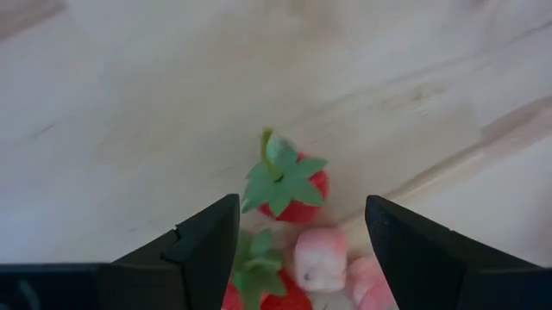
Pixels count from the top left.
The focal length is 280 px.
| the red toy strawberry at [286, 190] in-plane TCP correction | Left: 0.007m; up: 0.007m. |
